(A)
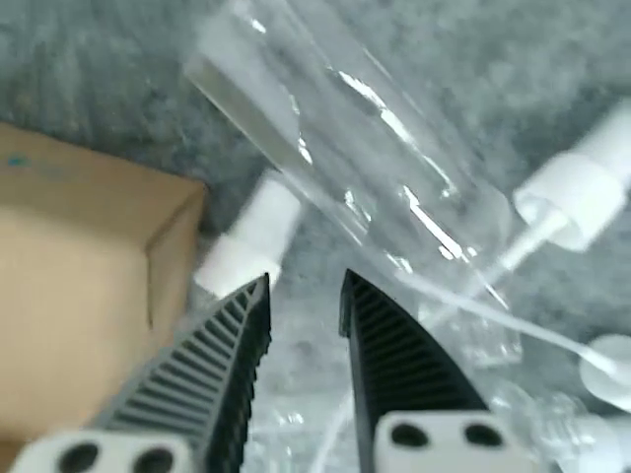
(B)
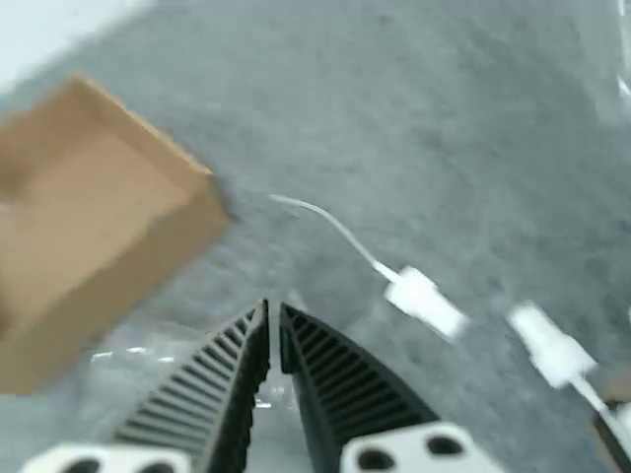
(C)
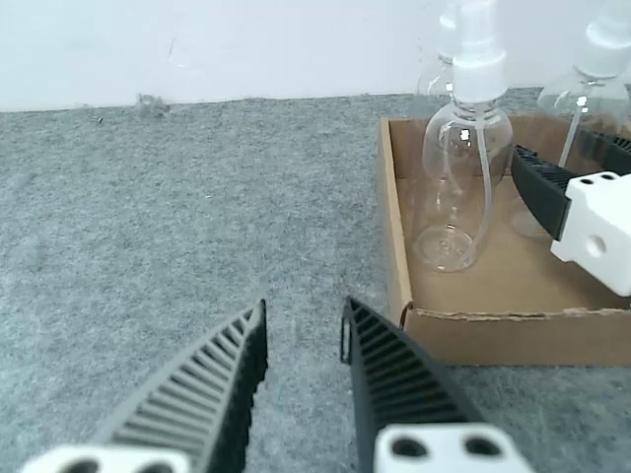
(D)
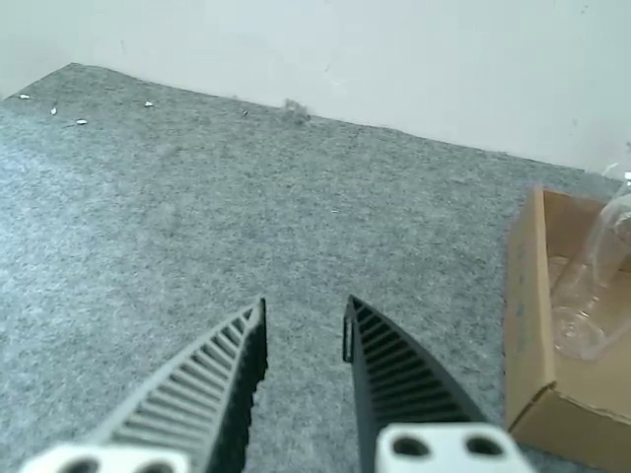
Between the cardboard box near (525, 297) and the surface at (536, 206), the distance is 0.069 metres.
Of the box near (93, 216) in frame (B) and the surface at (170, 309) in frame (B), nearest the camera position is the surface at (170, 309) in frame (B).
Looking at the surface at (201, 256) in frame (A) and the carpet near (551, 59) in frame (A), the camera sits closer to the carpet near (551, 59) in frame (A).
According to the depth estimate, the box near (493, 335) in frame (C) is 0.208 metres from the camera.
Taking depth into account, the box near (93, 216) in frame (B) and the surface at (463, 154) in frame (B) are 0.261 metres apart.
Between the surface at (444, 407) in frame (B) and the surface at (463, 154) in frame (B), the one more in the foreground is the surface at (444, 407) in frame (B).
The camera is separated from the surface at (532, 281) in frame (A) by 0.162 metres.
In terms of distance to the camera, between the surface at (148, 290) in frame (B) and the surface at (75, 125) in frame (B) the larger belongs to the surface at (75, 125) in frame (B).
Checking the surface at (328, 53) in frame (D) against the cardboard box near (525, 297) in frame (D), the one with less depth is the cardboard box near (525, 297) in frame (D).
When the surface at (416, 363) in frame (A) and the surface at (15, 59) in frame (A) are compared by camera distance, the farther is the surface at (15, 59) in frame (A).
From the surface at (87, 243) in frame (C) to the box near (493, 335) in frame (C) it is 0.277 metres.
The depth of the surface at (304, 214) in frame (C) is 0.327 metres.
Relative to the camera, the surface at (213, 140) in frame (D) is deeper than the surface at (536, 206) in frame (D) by 0.158 metres.
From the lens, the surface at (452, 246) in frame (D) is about 0.335 metres away.
